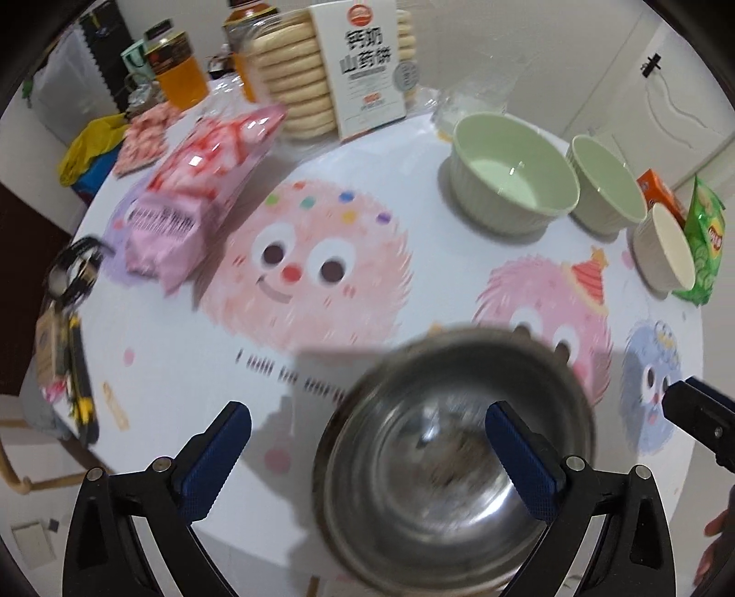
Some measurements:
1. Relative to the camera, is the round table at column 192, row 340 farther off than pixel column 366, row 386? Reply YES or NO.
YES
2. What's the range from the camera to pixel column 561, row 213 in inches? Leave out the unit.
6.5
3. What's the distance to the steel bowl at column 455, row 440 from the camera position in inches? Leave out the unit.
7.3
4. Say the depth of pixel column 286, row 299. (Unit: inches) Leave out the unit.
8.2
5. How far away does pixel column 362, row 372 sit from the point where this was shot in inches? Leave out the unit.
7.8
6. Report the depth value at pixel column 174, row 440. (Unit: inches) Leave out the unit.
7.1
